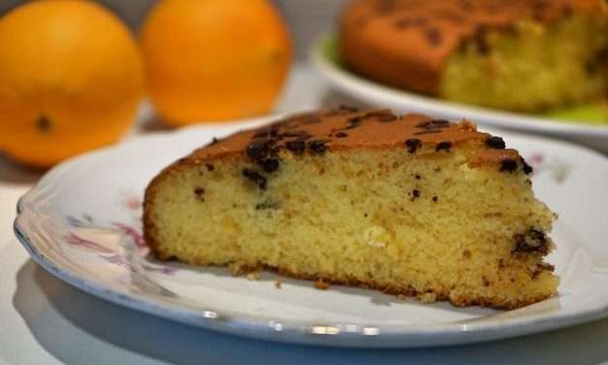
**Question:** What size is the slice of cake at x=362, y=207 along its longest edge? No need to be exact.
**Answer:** about 114 mm

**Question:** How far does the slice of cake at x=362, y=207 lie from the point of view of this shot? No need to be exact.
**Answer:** about 348 mm

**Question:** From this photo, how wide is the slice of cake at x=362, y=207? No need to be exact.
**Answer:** about 49 mm

